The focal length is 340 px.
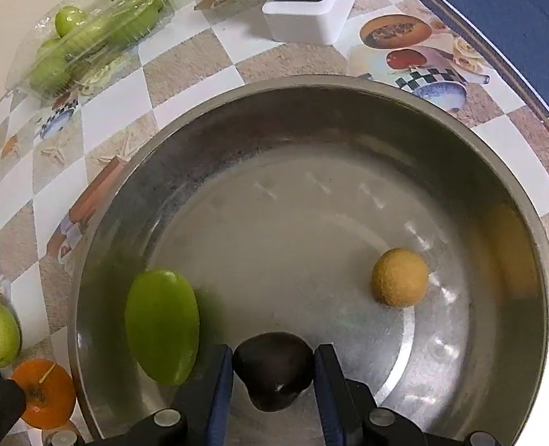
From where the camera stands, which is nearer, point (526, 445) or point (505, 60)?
point (526, 445)

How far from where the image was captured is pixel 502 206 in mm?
122

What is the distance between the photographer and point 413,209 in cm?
15.7

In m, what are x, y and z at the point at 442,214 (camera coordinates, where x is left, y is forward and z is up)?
(-0.081, 0.150, 0.006)

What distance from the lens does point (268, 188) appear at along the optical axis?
182 mm

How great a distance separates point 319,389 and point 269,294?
68 mm

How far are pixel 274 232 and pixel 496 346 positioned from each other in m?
0.123

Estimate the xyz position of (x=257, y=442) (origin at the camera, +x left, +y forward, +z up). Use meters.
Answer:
(0.008, 0.141, -0.107)

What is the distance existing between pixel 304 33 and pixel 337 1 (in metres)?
0.033

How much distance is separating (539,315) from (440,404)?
2.42 inches

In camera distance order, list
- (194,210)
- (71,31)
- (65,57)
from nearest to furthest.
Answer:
(194,210)
(71,31)
(65,57)

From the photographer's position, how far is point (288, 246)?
0.170 m

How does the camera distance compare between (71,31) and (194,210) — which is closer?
(194,210)

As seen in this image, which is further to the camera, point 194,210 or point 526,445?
point 194,210

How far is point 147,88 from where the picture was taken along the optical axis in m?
0.241

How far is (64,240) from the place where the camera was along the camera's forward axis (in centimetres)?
21.5

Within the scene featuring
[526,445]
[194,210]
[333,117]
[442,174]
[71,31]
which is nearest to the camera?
[526,445]

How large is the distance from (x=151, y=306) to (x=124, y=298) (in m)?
0.042

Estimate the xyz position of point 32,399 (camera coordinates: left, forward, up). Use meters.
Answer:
(0.115, 0.114, -0.079)

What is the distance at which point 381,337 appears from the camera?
0.144 m

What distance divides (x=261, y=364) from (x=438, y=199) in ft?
0.365

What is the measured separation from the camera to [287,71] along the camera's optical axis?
21.0 centimetres

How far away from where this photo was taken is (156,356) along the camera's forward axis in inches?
5.61
